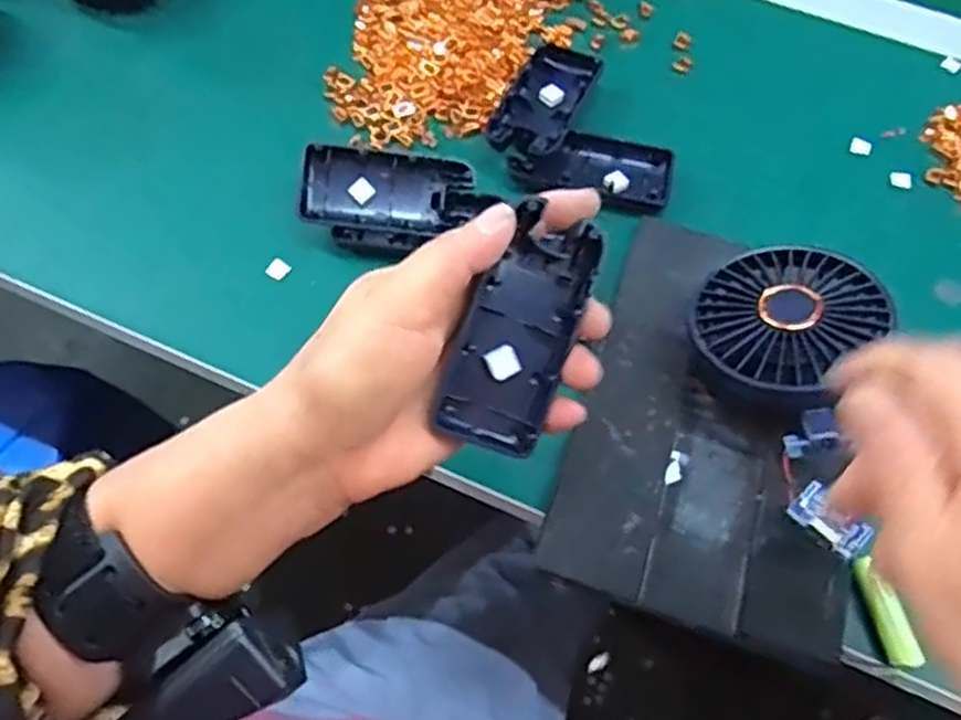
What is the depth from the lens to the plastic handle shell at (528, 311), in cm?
30.9
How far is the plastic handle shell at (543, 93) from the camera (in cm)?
48.3
